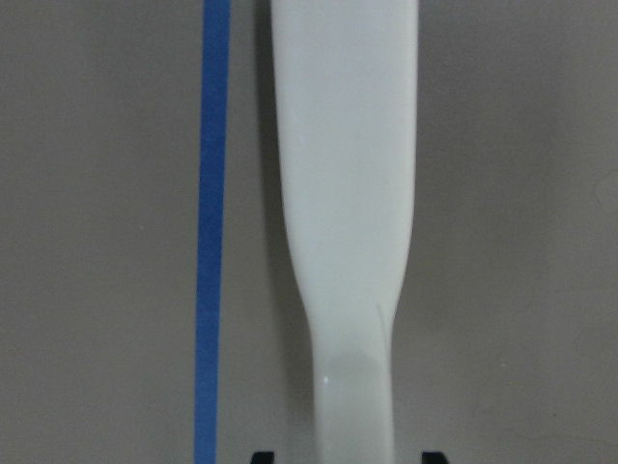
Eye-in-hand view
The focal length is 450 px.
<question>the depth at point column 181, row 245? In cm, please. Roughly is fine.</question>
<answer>18 centimeters</answer>
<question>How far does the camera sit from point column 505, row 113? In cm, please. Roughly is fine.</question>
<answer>17 centimeters</answer>
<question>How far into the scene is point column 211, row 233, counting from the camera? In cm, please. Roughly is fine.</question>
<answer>18 centimeters</answer>
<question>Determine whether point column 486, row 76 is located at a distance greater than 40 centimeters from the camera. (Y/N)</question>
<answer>N</answer>
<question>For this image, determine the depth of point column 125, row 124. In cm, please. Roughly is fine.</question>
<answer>17 centimeters</answer>
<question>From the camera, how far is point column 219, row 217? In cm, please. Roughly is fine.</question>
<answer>18 centimeters</answer>
